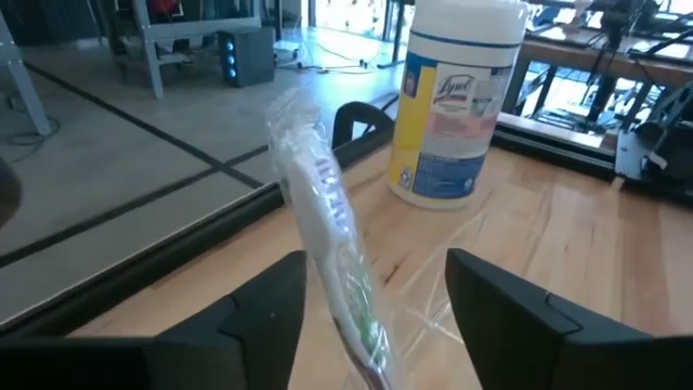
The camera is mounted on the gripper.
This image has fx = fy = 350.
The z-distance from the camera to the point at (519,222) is 0.4 m.
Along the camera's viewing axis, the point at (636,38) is 1.7 m out.
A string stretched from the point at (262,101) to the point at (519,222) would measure 3.3 m.
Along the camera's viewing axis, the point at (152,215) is 1.8 m out.
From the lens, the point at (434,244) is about 0.4 m away.
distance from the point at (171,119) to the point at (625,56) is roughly 3.0 m
